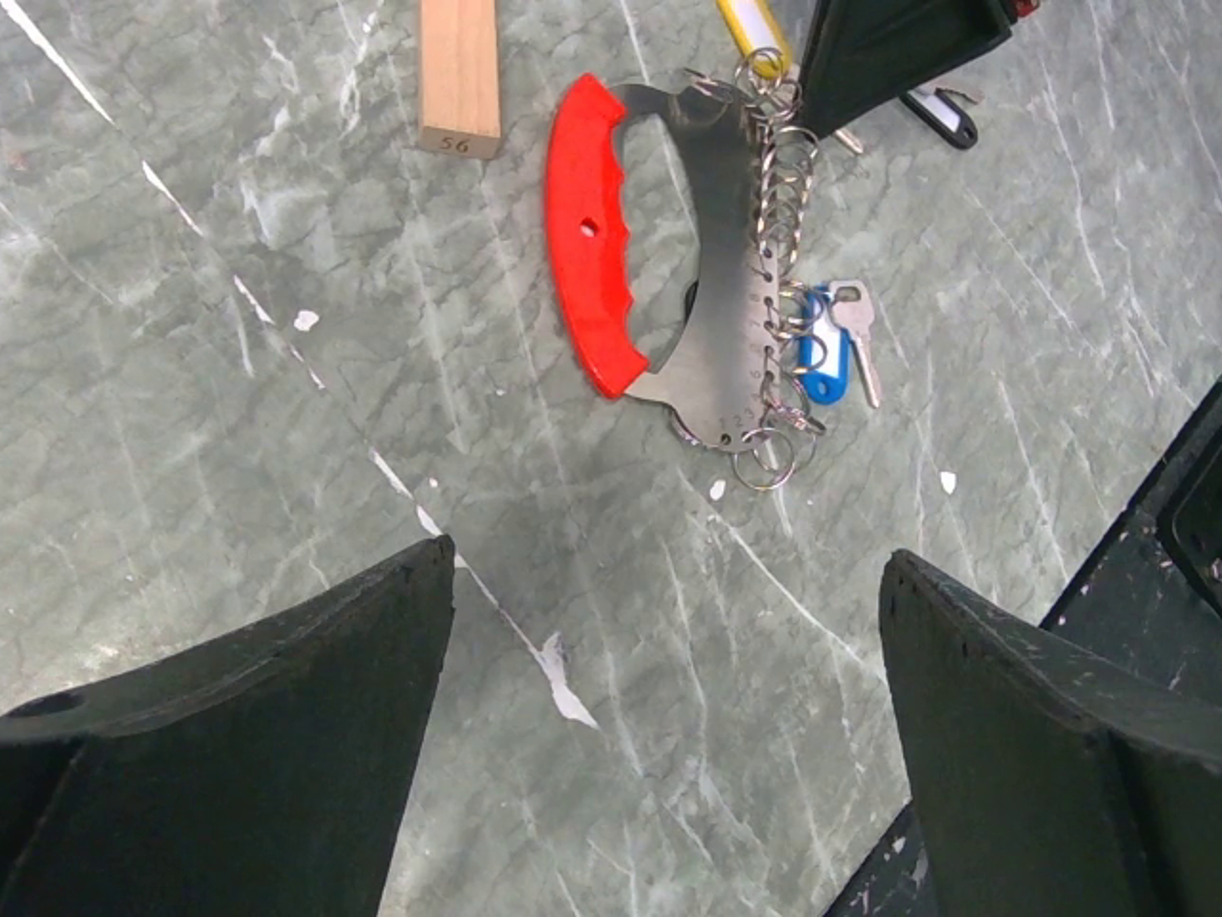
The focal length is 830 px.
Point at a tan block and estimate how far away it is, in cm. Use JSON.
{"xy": [461, 77], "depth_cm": 26.7}
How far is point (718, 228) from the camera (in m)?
0.314
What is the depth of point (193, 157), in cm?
24.1
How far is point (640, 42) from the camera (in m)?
0.319
